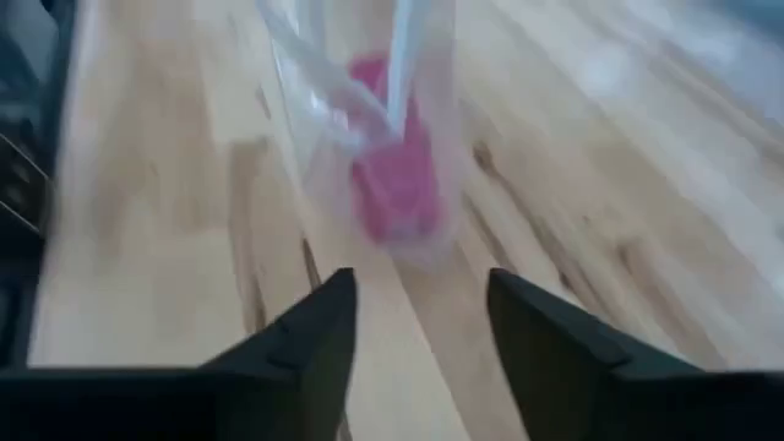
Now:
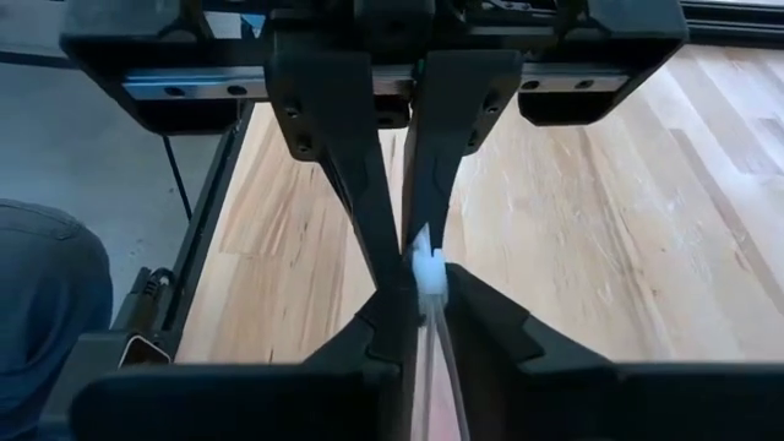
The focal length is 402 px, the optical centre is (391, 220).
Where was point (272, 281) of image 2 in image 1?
[144, 121]
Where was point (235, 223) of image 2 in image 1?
[95, 92]
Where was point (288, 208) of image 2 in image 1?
[145, 74]
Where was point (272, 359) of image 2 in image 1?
[160, 168]
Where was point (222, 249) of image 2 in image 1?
[86, 110]
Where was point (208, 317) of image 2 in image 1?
[88, 156]
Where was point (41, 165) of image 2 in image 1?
out of view
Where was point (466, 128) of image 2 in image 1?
moved
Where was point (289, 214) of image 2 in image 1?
[148, 78]
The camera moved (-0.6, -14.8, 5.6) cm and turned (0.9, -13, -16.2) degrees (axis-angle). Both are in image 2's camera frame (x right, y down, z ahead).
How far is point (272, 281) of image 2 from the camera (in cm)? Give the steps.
Same point in image 1: (144, 121)
Lens distortion: small
Without the rotation = (144, 121) rotated by (-0.9, 13, 16.2) degrees = (287, 90)
Disparity in y = 90 - 281 = -191 px
Pixels from centre = 90 - 220 = -130 px
Depth = (focal length × move down - pixels from centre × move ahead) / disparity = (402 × (-14.8) - (-130) × 5.6) / (-191) = (-5949.6 - (-728)) / (-191) = -5221.6 / (-191) = 27.3 cm
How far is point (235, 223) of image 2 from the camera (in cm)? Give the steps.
Same point in image 1: (95, 92)
Lens distortion: small
Without the rotation = (95, 92) rotated by (-0.9, 13, 16.2) degrees = (256, 57)
Disparity in y = 57 - 223 = -166 px
Pixels from centre = 57 - 220 = -163 px
Depth = (focal length × move down - pixels from centre × move ahead) / disparity = (402 × (-14.8) - (-163) × 5.6) / (-166) = (-5949.6 - (-912.8)) / (-166) = -5036.8 / (-166) = 30.3 cm
